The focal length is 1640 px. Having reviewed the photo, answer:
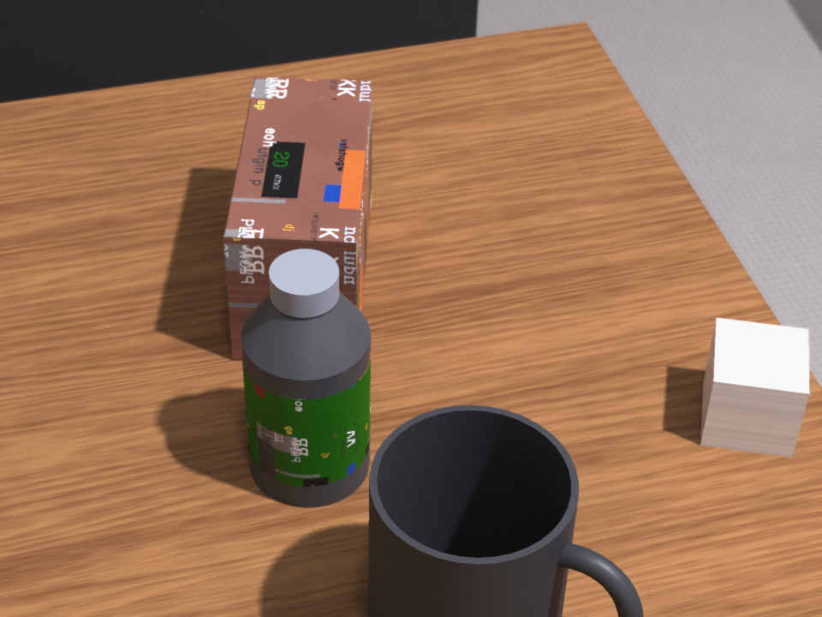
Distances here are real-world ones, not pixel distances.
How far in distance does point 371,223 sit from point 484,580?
335mm

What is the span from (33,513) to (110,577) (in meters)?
0.054

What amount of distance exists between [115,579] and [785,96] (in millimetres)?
1654

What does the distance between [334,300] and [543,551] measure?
0.150m

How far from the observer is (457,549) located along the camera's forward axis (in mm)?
734

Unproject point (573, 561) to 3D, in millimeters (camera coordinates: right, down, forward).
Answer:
(63, 98, 636)

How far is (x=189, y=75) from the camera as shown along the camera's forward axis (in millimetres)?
1315

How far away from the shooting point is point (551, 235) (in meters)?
0.913

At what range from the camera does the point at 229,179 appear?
943 millimetres

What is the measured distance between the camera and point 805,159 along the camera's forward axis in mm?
2102

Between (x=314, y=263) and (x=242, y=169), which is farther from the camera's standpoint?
(x=242, y=169)

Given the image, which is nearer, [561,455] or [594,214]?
[561,455]

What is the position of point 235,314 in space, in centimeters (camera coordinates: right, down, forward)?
(-8.7, 0.3, 81.2)

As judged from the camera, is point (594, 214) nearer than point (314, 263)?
No

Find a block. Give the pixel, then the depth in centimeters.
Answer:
(755, 387), 76.7 centimeters

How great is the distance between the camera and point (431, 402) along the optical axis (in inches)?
32.13

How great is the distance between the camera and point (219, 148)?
0.964 meters

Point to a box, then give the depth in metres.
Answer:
(299,187), 0.806 metres

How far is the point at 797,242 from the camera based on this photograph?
1.981 metres
